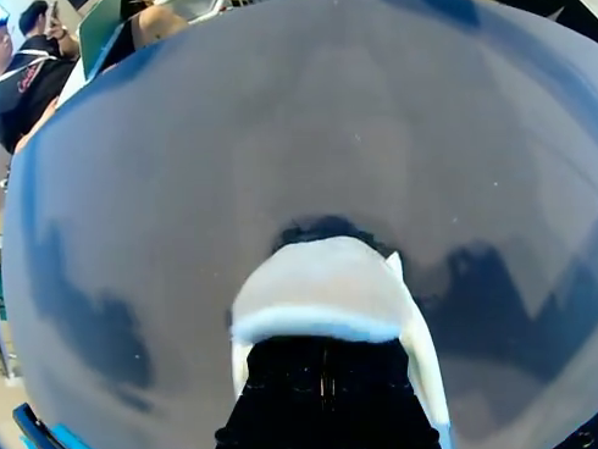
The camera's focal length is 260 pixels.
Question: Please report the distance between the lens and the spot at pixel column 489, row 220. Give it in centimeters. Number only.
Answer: 15.7

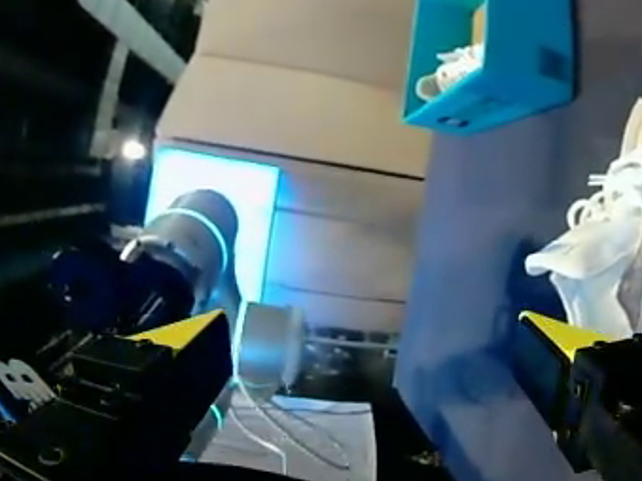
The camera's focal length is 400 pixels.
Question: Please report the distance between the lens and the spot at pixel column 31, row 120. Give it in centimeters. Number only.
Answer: 423.8

